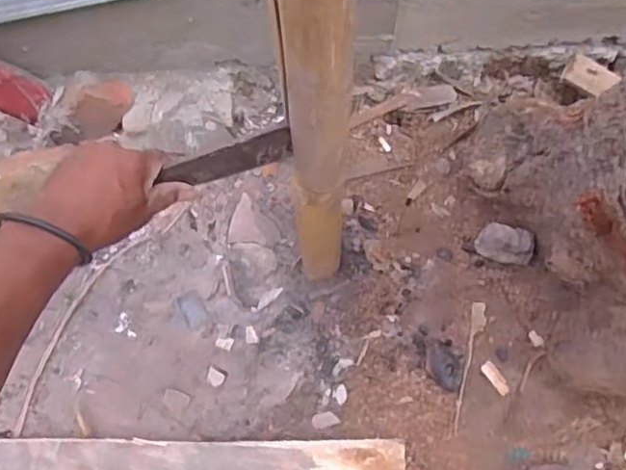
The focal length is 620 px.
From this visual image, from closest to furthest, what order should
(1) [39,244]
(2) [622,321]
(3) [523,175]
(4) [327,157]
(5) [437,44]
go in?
(1) [39,244] → (4) [327,157] → (2) [622,321] → (3) [523,175] → (5) [437,44]

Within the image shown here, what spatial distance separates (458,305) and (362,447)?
243mm

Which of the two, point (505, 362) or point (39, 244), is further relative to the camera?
point (505, 362)

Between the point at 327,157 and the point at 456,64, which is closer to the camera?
the point at 327,157

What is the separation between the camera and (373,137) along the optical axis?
0.93 meters

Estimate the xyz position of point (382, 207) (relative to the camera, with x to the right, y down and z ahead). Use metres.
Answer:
(0.104, -0.041, 0.926)

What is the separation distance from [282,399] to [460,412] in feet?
0.81

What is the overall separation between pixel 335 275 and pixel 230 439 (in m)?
0.27

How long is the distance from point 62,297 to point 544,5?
30.25 inches

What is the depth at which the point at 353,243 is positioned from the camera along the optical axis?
0.90 m

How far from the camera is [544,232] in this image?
0.84m

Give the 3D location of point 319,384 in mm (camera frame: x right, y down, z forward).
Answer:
(9, 208, 867)

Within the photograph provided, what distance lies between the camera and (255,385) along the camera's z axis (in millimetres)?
864

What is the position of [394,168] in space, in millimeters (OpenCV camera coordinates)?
(122, -100, 933)

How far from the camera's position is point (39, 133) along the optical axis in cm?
93.4

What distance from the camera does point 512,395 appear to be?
0.87 m

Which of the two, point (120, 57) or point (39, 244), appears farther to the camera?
point (120, 57)

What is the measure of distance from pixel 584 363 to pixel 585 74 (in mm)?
410

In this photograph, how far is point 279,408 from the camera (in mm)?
861

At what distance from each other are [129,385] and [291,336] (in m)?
0.24

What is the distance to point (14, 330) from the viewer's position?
0.38 m

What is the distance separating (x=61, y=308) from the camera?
2.927 ft

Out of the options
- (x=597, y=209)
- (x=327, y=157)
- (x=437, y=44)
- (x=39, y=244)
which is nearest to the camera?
(x=39, y=244)
